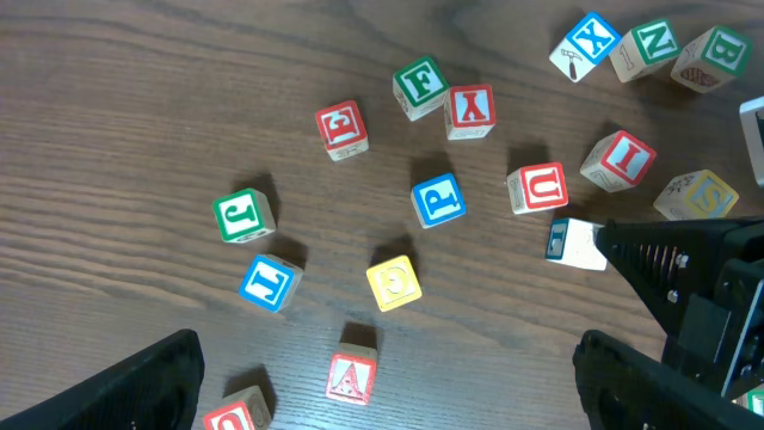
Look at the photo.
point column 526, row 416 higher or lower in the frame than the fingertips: lower
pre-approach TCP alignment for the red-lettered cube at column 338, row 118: left by 32 mm; up by 13 mm
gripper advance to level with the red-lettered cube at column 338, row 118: 203 mm
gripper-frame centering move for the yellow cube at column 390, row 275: right by 5 mm; down by 79 mm
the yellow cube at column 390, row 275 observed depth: 262 mm
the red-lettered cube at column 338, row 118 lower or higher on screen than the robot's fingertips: higher
